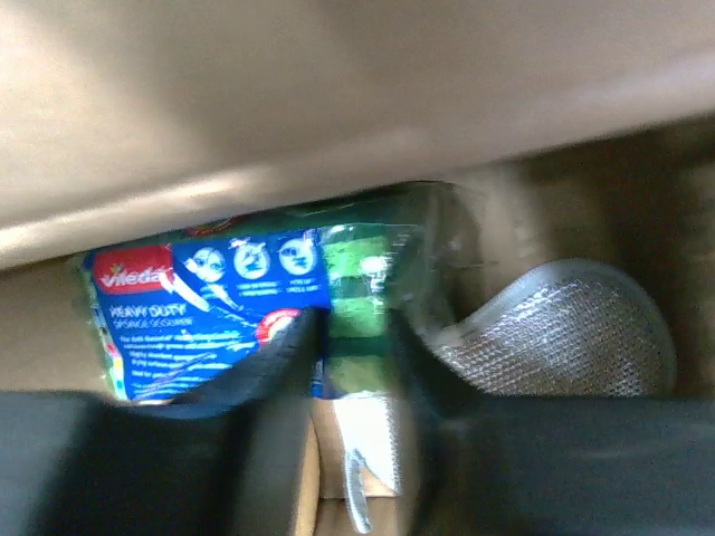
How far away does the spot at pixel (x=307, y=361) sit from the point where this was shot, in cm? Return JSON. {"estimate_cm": 12.8}
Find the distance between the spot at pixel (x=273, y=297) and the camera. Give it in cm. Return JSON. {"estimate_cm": 14.6}
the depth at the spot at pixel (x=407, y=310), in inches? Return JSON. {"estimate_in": 5.7}
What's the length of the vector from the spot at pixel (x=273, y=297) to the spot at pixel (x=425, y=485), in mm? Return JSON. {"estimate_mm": 97}
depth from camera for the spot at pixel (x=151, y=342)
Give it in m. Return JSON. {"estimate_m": 0.163}
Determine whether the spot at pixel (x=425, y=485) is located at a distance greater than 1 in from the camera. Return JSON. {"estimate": true}
